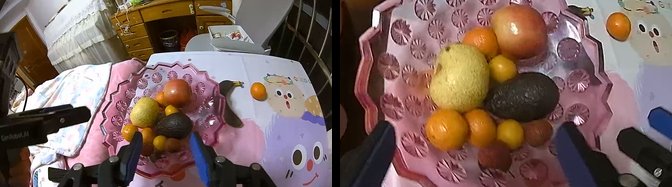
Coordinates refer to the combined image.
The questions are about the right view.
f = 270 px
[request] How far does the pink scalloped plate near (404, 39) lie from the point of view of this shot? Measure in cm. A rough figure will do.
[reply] 29cm
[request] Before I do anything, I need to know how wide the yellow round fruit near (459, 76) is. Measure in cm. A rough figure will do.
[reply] 6cm
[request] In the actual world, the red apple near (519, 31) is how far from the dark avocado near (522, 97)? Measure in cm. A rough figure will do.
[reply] 7cm
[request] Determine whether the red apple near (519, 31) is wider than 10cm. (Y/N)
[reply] N
